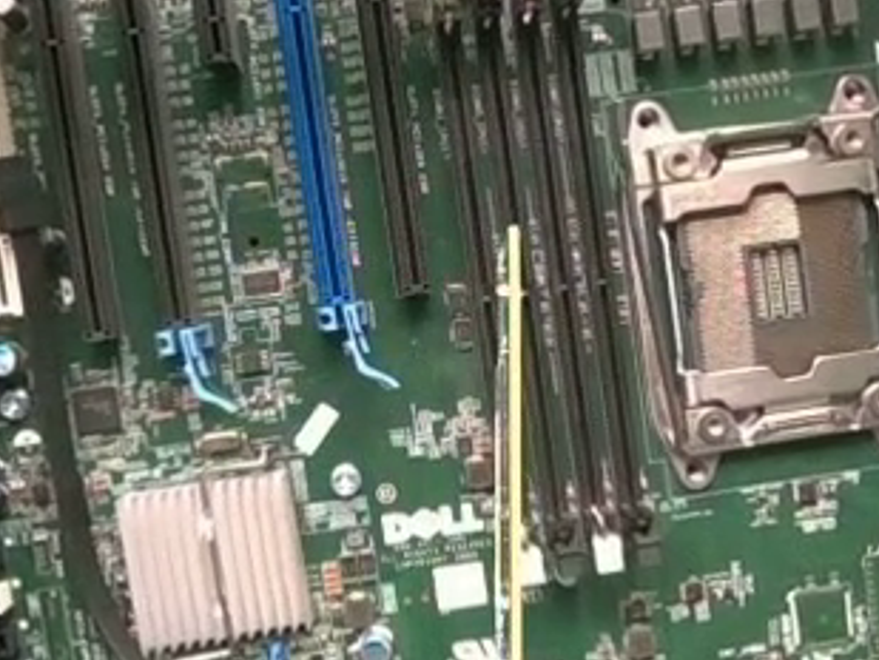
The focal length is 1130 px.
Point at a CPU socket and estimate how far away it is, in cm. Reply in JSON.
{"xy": [769, 234], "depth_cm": 29.4}
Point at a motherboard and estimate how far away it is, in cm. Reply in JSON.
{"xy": [615, 12], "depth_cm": 29.2}
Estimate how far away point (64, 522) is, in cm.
28.6
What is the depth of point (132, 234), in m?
0.29
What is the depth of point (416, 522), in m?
0.30
